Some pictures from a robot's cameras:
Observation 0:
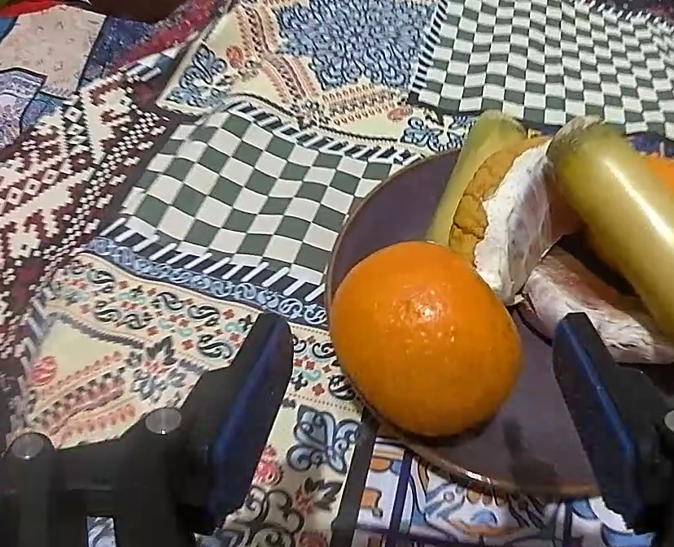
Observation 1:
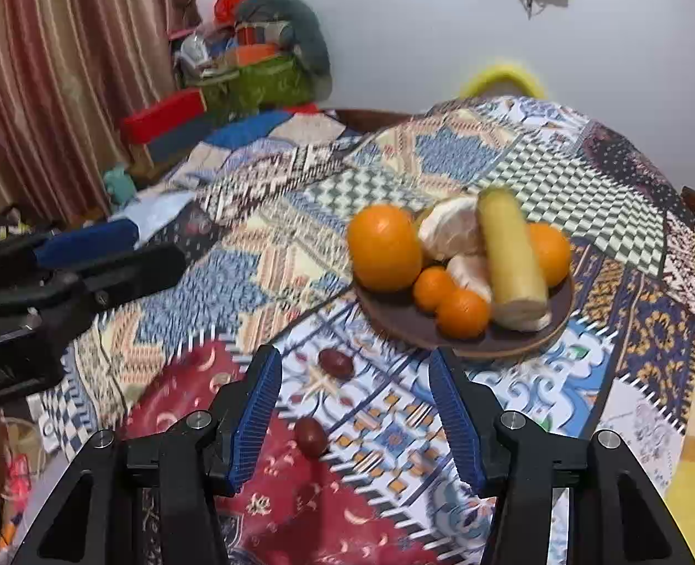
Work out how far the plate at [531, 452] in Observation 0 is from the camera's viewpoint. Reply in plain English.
The plate at [531, 452] in Observation 0 is at a depth of 6.7 inches.
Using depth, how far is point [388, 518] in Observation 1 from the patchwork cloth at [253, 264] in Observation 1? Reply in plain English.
The distance separating point [388, 518] in Observation 1 and the patchwork cloth at [253, 264] in Observation 1 is roughly 9.4 inches.
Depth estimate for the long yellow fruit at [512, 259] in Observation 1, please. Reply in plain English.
Relative to the camera, the long yellow fruit at [512, 259] in Observation 1 sits at a depth of 8.3 inches.
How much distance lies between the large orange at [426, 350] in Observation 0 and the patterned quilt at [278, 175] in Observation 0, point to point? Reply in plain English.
Measured point to point, the large orange at [426, 350] in Observation 0 and the patterned quilt at [278, 175] in Observation 0 are 6.4 inches apart.
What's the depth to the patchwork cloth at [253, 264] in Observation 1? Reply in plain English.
Along the camera's viewing axis, the patchwork cloth at [253, 264] in Observation 1 is 12.2 inches out.
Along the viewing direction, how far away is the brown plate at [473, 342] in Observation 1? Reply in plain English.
Relative to the camera, the brown plate at [473, 342] in Observation 1 sits at a depth of 8.9 inches.
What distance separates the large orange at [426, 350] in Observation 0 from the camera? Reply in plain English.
The range from the camera to the large orange at [426, 350] in Observation 0 is 5.6 inches.
